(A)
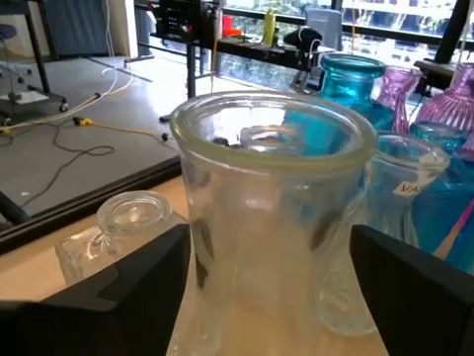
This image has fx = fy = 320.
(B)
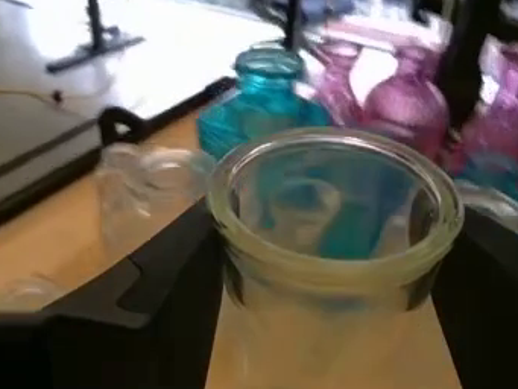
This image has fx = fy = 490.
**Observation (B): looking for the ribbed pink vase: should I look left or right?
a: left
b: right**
b

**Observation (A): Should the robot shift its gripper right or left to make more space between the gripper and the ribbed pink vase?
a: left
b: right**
a

